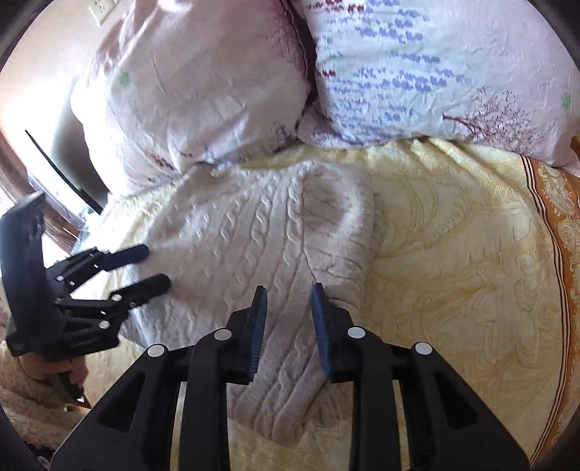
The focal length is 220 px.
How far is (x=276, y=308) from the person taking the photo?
130 millimetres

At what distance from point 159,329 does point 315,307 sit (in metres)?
0.132

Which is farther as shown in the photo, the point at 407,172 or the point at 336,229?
the point at 407,172

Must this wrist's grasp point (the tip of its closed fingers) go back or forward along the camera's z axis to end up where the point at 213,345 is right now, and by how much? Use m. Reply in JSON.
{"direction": "back", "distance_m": 0.060}

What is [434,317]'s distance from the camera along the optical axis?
0.414 feet

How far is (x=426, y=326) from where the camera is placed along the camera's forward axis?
0.126m

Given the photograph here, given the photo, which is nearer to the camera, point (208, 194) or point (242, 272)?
point (242, 272)

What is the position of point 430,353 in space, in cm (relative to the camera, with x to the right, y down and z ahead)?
(5.1, 4.2, 5.9)

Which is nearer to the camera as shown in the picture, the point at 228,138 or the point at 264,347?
the point at 264,347

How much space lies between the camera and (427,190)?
0.184 meters

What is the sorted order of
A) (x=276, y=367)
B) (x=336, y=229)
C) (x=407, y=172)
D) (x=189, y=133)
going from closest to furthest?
1. (x=276, y=367)
2. (x=336, y=229)
3. (x=407, y=172)
4. (x=189, y=133)

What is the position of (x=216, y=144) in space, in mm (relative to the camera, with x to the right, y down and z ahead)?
(-96, -122, 271)

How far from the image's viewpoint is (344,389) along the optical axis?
12.0 centimetres

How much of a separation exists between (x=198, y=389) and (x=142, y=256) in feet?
0.632

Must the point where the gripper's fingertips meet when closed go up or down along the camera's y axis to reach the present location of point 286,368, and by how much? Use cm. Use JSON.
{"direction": "down", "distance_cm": 3.7}

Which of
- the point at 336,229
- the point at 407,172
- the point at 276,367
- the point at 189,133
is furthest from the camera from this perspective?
the point at 189,133

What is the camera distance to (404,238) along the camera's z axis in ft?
0.553

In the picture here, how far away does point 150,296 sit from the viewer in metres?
0.147

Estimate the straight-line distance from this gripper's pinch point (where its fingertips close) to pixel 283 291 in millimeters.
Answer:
7

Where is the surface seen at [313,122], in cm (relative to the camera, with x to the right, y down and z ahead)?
(3.4, -15.1, 26.9)

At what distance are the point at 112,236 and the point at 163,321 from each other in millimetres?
368

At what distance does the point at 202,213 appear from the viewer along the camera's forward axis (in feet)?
0.666

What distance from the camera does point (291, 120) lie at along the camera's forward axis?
0.254 meters

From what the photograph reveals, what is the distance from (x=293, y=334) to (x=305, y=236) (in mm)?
66

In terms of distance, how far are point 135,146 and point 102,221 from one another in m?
0.338

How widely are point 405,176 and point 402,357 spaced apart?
189 mm

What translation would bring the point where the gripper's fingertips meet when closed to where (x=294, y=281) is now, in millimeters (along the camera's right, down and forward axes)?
(3, -8, 8)
